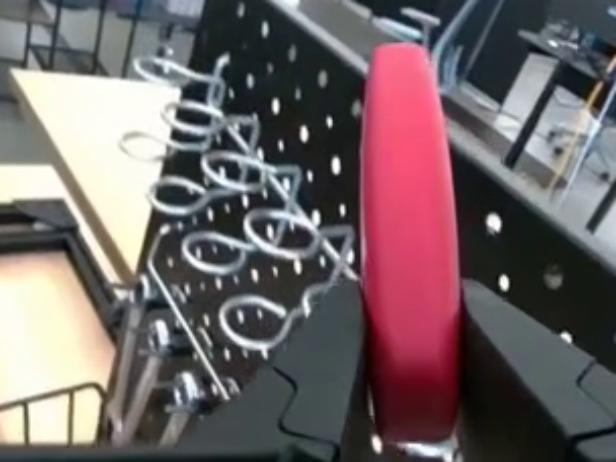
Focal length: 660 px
[request] How much distance separates the camera from the surface at (150, 41)?
(A) 150.7 centimeters
(B) 612.1 centimeters
(C) 303.7 centimeters
(D) 74.8 centimeters
[reply] C
[request] Estimate how far from the lens the surface at (84, 59) is.
(A) 430.5 centimeters
(B) 664.7 centimeters
(C) 278.8 centimeters
(D) 1026.2 centimeters
[reply] C
[request] How far from the camera would you say the surface at (266, 73) is?
(A) 19.2 centimeters
(B) 30.8 centimeters
[reply] B
[request] Answer this for the image: the surface at (542, 266) closer to the camera than the surface at (381, 404)?
(A) Yes
(B) No
[reply] B
[request] please estimate depth for the surface at (75, 197)
(A) 188.8 centimeters
(B) 45.9 centimeters
(C) 382.9 centimeters
(D) 93.1 centimeters
[reply] D
